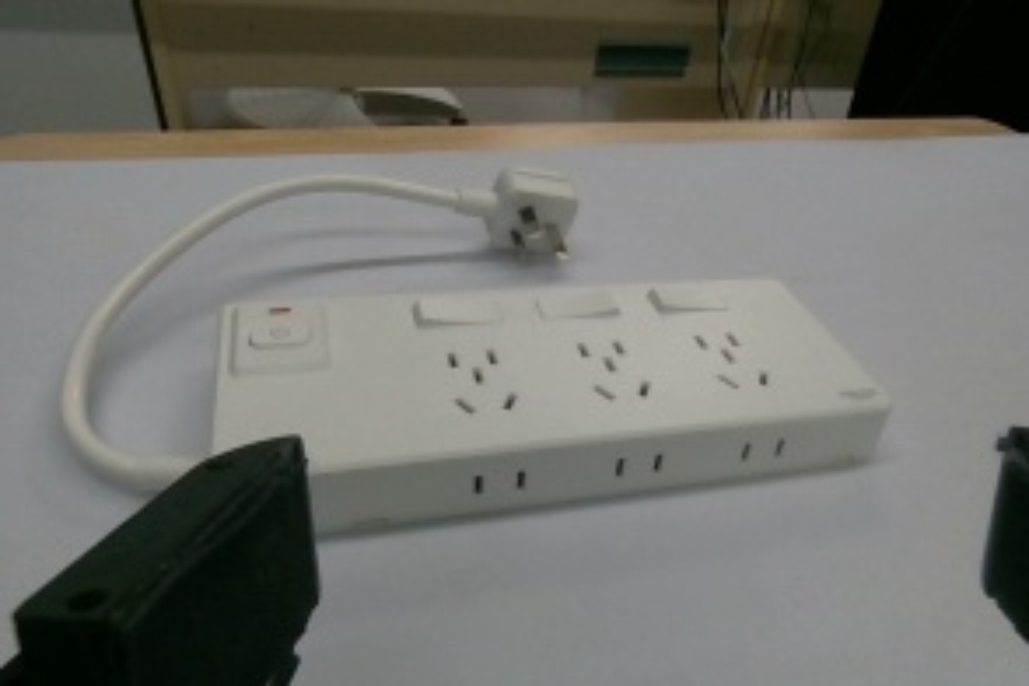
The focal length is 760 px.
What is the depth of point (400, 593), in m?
0.204
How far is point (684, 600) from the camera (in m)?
0.213
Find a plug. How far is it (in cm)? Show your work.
Position in the image: (530, 215)
Edges: (494, 203), (573, 220)
Size in the image = √((573 - 494)² + (220 - 203)²) = 81 px
Actual size ≈ 3.7 cm
Distance from the camera = focal length · actual size / size in the image = 760 · 3.7 / 81 = 34.7 cm
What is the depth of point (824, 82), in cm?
172.8
